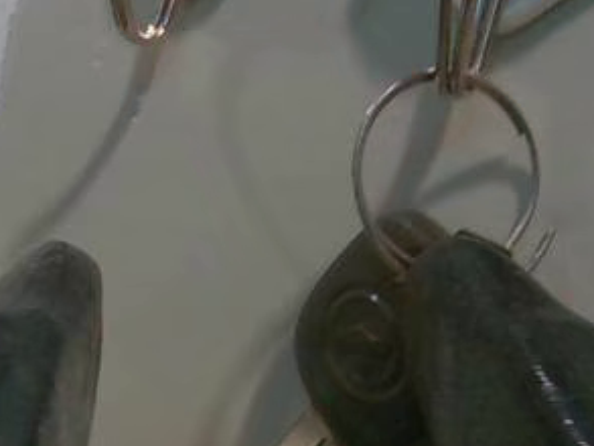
<question>What is the depth value of the surface at (17,76)? (in cm) Format: JSON</question>
<answer>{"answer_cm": 18.0}</answer>
<question>Tell me the distance from the camera to the black-headed key at (365,353). (in cm) Format: JSON</question>
<answer>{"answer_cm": 12.2}</answer>
<question>How far is the surface at (266,3) from me, looking through this camera? (in cm) Format: JSON</question>
<answer>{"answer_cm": 14.7}</answer>
<question>Say the depth of the surface at (185,5). (in cm) Format: JSON</question>
<answer>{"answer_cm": 15.7}</answer>
<question>Please tell me the depth of the surface at (520,126) as seen from the camera. (in cm) Format: JSON</question>
<answer>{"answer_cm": 12.3}</answer>
<question>What's the z-distance of the surface at (43,424) from the camera? (in cm) Format: JSON</question>
<answer>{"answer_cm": 6.4}</answer>
